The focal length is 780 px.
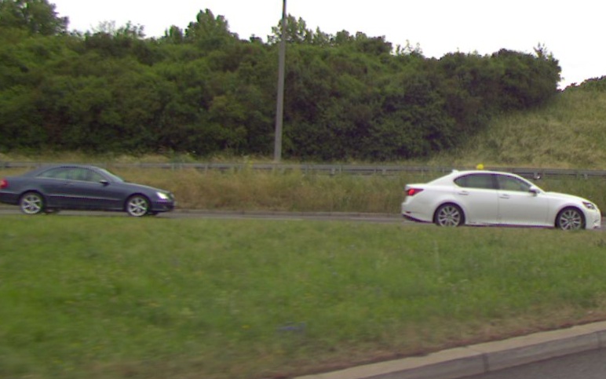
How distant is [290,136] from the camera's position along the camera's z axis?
46.0 m

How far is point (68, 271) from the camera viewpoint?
8.42 meters

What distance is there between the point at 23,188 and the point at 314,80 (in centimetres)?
2614

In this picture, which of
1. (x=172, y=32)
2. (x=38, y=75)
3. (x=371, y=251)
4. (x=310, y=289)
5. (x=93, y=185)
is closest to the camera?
(x=310, y=289)

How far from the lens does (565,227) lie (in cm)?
1597

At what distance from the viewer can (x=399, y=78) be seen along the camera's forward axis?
47348 mm

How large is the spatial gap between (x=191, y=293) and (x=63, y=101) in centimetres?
3973

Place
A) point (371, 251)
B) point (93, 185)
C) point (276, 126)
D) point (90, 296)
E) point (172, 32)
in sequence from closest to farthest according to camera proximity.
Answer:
1. point (90, 296)
2. point (371, 251)
3. point (93, 185)
4. point (276, 126)
5. point (172, 32)

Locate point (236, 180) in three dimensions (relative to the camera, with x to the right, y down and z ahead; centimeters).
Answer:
(-226, -30, 2854)

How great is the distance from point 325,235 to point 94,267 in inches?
196

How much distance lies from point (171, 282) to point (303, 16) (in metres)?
70.6

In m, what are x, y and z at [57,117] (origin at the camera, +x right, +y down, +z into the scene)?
(-13.33, -3.87, 45.92)

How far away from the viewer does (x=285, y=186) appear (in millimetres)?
28692

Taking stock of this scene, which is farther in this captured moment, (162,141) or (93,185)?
(162,141)

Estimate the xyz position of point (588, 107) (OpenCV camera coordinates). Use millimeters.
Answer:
(20283, -5660, 53148)

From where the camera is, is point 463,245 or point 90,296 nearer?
point 90,296

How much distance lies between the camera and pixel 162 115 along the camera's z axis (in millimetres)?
45924

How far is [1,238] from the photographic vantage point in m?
11.5

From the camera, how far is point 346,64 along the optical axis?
4984cm

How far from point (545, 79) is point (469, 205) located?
3829cm

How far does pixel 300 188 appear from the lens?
2847cm

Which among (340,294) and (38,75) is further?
(38,75)

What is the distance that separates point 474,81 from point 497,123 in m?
3.28
